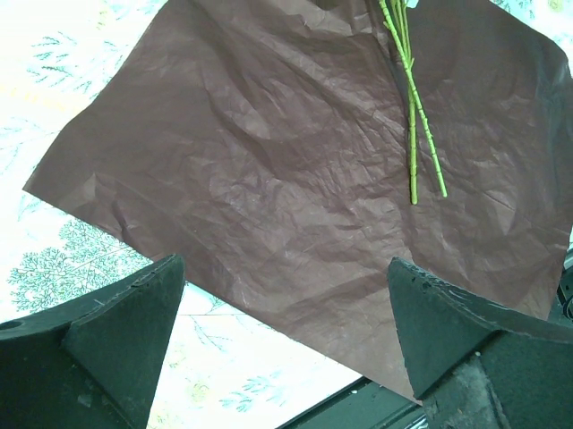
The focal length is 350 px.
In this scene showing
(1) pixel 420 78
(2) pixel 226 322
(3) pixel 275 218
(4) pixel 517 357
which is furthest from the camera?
(1) pixel 420 78

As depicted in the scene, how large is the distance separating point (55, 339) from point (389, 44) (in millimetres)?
466

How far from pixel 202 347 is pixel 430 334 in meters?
0.253

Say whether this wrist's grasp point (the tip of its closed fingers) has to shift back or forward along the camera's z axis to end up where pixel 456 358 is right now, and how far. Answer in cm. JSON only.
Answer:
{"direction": "back", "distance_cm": 6.1}

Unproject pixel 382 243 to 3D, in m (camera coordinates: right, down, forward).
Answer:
(0.104, 0.028, 0.381)

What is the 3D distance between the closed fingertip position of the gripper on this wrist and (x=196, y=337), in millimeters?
201

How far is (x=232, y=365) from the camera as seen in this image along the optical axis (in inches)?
12.47

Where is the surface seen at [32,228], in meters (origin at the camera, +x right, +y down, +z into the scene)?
(-0.213, 0.009, 0.288)

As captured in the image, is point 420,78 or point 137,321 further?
point 420,78

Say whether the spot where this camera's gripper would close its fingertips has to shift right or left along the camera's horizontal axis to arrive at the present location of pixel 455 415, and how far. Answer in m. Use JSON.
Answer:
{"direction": "right", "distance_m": 0.045}

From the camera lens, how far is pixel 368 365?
352 mm

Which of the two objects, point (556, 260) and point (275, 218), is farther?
point (556, 260)

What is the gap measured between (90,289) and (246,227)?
14.5 centimetres

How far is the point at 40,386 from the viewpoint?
0.064m

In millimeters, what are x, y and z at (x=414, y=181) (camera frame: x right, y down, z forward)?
(147, -42, 402)

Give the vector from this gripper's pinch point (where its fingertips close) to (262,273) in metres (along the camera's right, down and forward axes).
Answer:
(-0.022, 0.034, 0.189)

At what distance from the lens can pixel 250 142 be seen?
0.356 m

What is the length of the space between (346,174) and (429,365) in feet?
0.966

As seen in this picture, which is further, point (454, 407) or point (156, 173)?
point (156, 173)

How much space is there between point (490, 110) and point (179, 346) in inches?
18.53

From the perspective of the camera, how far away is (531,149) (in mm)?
469

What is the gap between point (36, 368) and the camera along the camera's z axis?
0.063 m

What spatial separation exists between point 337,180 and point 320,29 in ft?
0.595

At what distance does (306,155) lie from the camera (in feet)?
1.224

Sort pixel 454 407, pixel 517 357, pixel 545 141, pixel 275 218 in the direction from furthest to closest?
1. pixel 545 141
2. pixel 275 218
3. pixel 454 407
4. pixel 517 357

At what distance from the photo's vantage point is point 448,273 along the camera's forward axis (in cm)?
39.9

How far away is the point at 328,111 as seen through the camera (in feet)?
1.275
